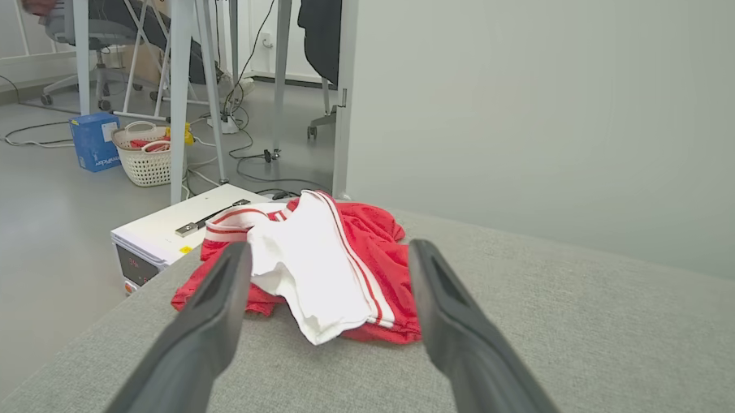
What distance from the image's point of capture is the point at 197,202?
0.911 m

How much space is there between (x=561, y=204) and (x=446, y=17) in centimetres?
35.2

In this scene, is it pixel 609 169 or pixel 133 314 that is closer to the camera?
pixel 133 314

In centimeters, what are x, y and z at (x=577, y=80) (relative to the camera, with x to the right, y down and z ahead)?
(29.8, -18.0, 61.6)

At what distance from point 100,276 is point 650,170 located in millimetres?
1149

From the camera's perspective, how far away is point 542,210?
707 mm

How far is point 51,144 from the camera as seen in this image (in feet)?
5.547

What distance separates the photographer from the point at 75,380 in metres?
0.254

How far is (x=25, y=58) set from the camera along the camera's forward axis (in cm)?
227.8

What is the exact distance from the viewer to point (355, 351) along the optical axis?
0.292 m

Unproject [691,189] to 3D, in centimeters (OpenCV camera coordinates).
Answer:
(45.9, -2.3, 61.8)

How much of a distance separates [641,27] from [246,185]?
1195mm

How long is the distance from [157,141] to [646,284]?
1474mm

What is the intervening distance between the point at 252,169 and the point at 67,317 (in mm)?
917

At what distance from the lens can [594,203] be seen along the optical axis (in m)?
0.673

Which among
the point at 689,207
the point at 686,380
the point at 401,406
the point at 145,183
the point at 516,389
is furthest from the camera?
the point at 145,183

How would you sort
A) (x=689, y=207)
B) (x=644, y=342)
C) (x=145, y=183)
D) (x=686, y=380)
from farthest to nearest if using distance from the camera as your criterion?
(x=145, y=183) → (x=689, y=207) → (x=644, y=342) → (x=686, y=380)

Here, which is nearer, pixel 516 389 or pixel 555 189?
pixel 516 389

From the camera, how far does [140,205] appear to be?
4.096 feet

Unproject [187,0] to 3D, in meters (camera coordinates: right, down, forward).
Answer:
(-0.443, -0.511, 0.943)

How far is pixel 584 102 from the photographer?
2.046ft

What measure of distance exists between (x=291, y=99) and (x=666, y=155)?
2.463 m

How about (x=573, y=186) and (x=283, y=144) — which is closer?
(x=573, y=186)
